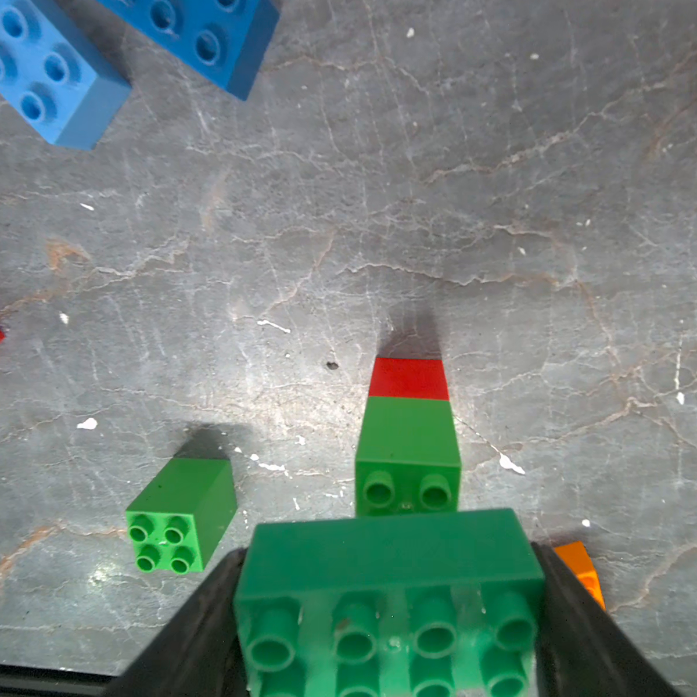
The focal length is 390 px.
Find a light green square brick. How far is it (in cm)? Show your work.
Position in the image: (408, 447)
Edge pixels: (355, 456), (460, 456)
Apparent span = 460 − 355 = 105 px
Physical span ≈ 3.2 cm
Distance = focal length × physical span ÷ apparent span = 390 × 3.2 ÷ 105 = 11.9 cm
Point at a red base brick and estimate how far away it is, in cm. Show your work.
Position in the image: (408, 379)
Edge pixels: (371, 377), (446, 380)
Apparent span = √((446 − 371)² + (380 − 377)²) = 75 px
Physical span ≈ 3.2 cm
Distance = focal length × physical span ÷ apparent span = 390 × 3.2 ÷ 75 = 16.6 cm
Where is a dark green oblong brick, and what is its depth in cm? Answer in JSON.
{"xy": [388, 555], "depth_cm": 8.3}
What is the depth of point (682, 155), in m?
0.15
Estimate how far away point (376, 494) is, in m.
0.12
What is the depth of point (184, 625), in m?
0.07
